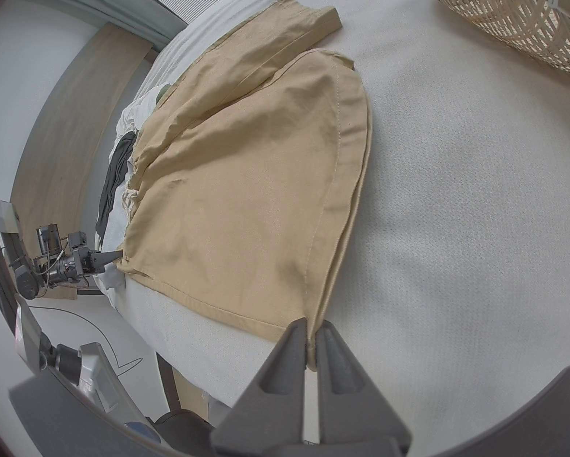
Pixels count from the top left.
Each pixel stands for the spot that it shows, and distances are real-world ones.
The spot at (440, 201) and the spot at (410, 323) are 76 millimeters apart.
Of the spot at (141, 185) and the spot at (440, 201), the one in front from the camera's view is the spot at (440, 201).
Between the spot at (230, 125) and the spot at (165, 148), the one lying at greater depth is the spot at (165, 148).
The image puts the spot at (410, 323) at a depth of 91 millimeters.
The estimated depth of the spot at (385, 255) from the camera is 105 millimeters.
